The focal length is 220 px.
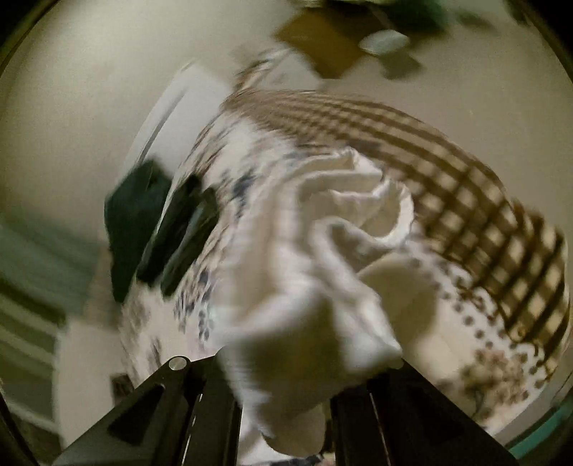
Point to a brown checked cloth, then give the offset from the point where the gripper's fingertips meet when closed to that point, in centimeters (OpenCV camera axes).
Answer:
(466, 179), offset (14.9, -8.8, 0.0)

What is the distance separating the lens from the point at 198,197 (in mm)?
551

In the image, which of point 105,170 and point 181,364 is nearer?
point 181,364

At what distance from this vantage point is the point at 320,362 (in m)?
0.067

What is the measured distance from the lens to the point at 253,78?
1.202 metres

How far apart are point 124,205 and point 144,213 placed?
21.7 cm

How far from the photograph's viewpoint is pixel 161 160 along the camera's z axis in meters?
1.523

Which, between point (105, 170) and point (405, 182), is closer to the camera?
point (405, 182)

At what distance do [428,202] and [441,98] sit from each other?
103.0cm

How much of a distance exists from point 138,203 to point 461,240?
1558 millimetres

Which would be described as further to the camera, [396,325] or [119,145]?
[119,145]

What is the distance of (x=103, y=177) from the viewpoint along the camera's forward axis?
141.6 centimetres

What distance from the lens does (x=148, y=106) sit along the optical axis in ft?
4.132

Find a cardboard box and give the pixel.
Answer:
[322,47]

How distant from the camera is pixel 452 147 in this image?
0.460 feet

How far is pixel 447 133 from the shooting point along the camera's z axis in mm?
614

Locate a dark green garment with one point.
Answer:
[133, 222]

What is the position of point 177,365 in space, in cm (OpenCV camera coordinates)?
(-4.1, 4.8, 6.9)

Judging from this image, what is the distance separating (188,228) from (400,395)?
589mm

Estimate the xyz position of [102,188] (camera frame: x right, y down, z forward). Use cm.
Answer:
(-164.9, -49.5, 146.3)

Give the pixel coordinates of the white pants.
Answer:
[322,272]
